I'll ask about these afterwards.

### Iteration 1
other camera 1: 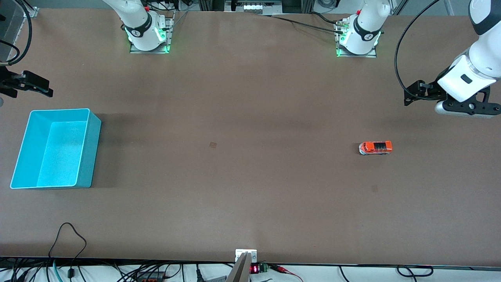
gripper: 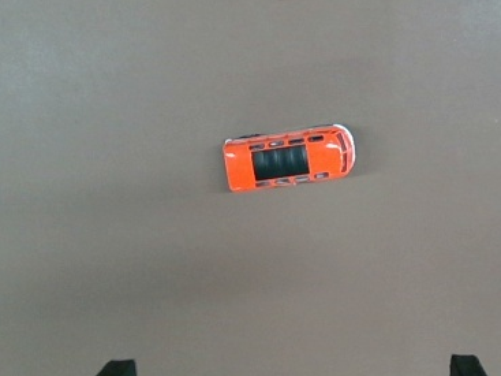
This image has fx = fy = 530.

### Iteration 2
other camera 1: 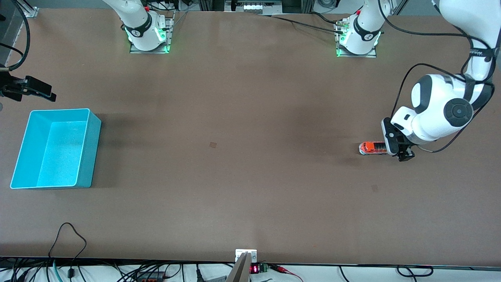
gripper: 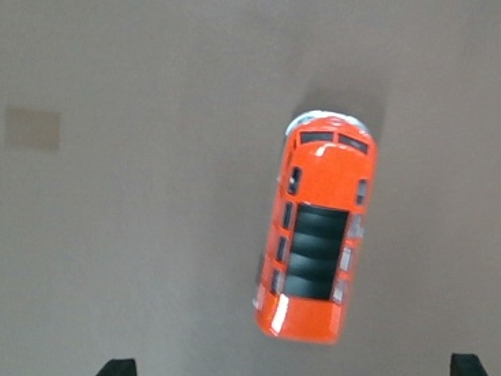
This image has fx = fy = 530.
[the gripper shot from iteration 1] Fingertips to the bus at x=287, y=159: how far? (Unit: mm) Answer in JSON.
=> {"result_mm": 326}
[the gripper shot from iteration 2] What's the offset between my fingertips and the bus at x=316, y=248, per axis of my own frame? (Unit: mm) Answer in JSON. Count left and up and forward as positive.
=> {"left_mm": -3, "up_mm": 12, "forward_mm": 108}
